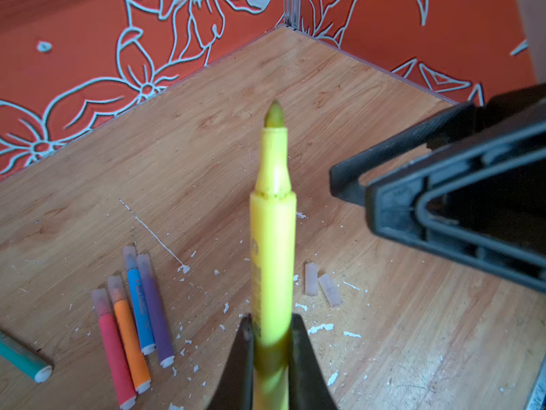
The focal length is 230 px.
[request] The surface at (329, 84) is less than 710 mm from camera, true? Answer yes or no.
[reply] Yes.
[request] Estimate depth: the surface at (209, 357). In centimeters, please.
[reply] It's roughly 26.5 cm from the lens.
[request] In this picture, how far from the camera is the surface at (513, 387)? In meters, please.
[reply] Its depth is about 0.243 m.
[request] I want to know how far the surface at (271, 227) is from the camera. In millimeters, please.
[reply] Depth: 68 mm.
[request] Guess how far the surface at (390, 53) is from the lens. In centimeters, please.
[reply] The camera is 54.9 cm from the surface at (390, 53).
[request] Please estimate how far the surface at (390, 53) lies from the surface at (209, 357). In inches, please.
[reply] roughly 26.6 in
